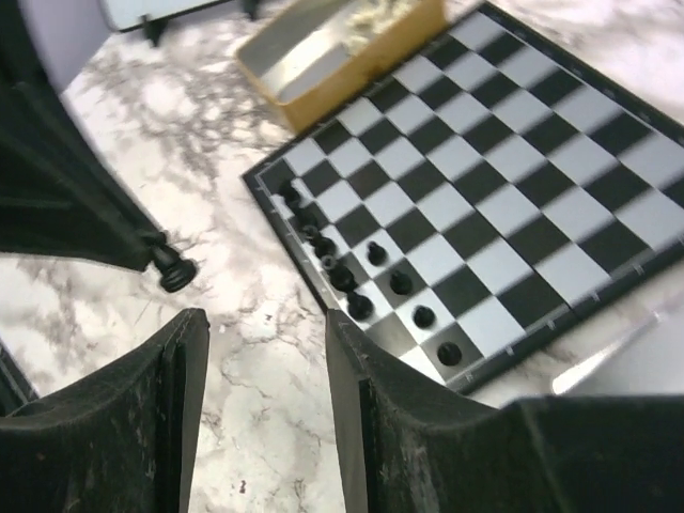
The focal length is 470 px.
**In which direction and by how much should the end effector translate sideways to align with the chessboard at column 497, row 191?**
Right: 17.1 cm.

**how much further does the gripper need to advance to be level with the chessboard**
18.5 cm.

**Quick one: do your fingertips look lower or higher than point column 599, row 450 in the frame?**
Higher.

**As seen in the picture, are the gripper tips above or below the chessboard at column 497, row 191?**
Below.

